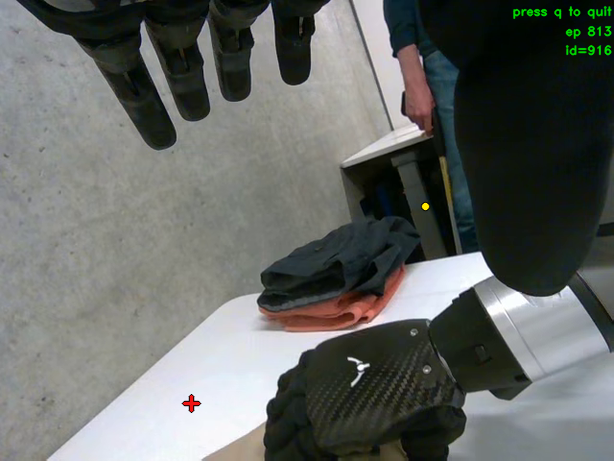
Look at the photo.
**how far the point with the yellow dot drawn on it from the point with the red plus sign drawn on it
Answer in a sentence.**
The direct distance between the point with the yellow dot drawn on it and the point with the red plus sign drawn on it works out to 1.380 metres.

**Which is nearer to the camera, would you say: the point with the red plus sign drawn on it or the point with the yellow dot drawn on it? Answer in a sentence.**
Comparing the point with the red plus sign drawn on it and the point with the yellow dot drawn on it, the smaller distance from the camera belongs to the point with the red plus sign drawn on it.

